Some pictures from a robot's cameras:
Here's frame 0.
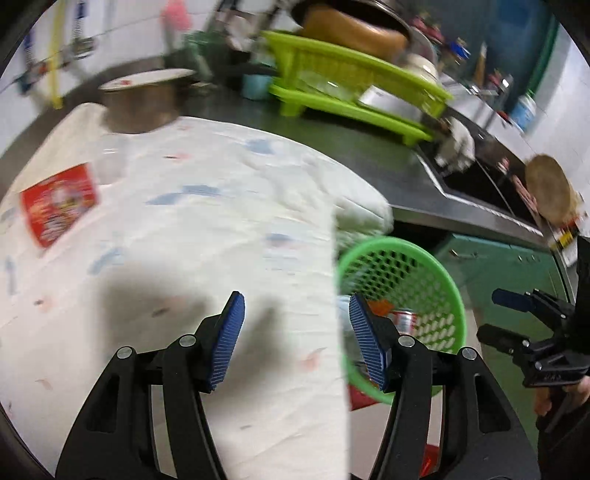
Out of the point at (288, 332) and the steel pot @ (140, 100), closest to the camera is the point at (288, 332).
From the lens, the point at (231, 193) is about 10.2 inches away.
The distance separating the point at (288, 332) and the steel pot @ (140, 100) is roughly 15.8 inches.
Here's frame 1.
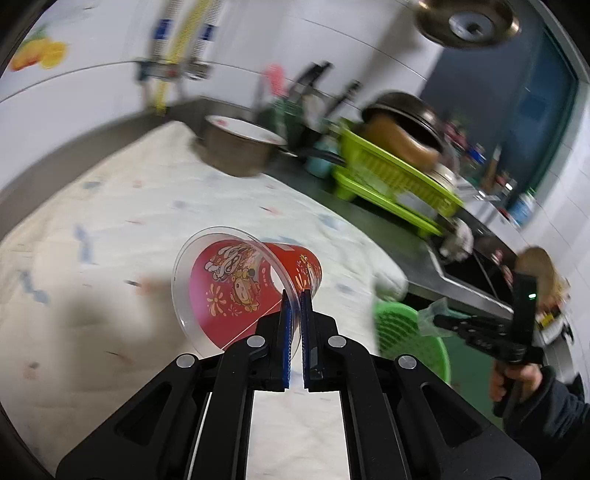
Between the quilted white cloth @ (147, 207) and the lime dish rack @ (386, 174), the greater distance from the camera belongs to the lime dish rack.
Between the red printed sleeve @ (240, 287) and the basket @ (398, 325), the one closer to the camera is the red printed sleeve.
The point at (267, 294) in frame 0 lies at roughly 7.8 inches from the camera.
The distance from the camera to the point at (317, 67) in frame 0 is 13.2 inches.
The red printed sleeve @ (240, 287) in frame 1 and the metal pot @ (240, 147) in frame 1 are 13.9 inches apart.
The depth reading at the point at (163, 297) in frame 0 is 6.8 inches.
